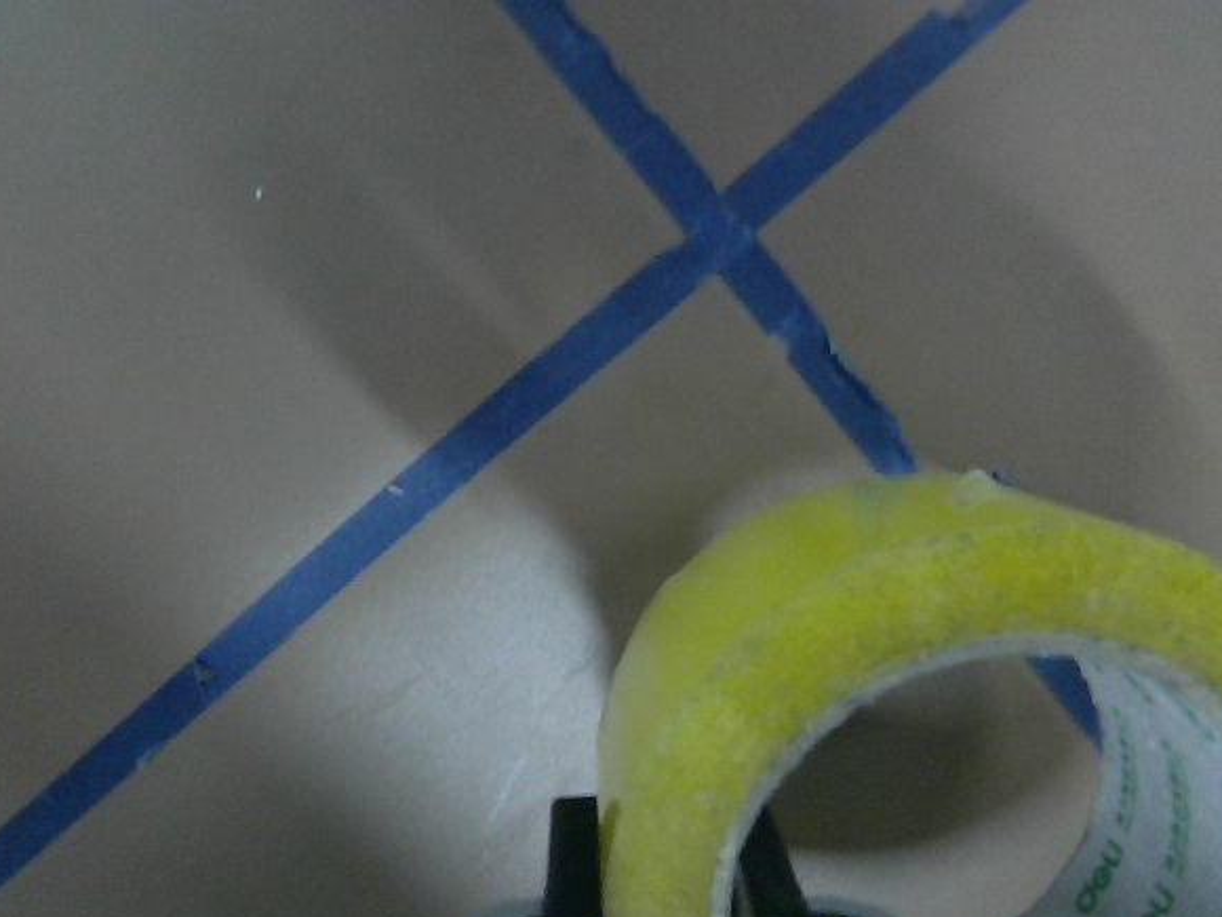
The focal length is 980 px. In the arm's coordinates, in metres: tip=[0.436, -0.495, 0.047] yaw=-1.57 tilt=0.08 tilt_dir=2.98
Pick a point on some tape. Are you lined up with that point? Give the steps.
Tape: at (860, 589)
Where the gripper would land: (658, 861)
Gap right in the picture ~ 0.023 m
Gap up in the picture ~ 0.054 m
Picture right, in the arm's axes = (cos(yaw), sin(yaw)) = (cos(-1.57), sin(-1.57)) = (0.001, -1.000)
Picture up, in the arm's axes = (-sin(yaw), cos(yaw)) = (1.000, 0.001)
Move = gap right * picture right + gap up * picture up = 0.023 * (0.001, -1.000) + 0.054 * (1.000, 0.001) = (0.054, -0.023) m
Goal = tip + move = (0.436, -0.495) + (0.054, -0.023) = (0.490, -0.518) m
Length of the move = sqrt(0.054**2 + (-0.023)**2) = 0.059 m
Lined up (within 0.02 m)? 0.059 >= 0.02, so no
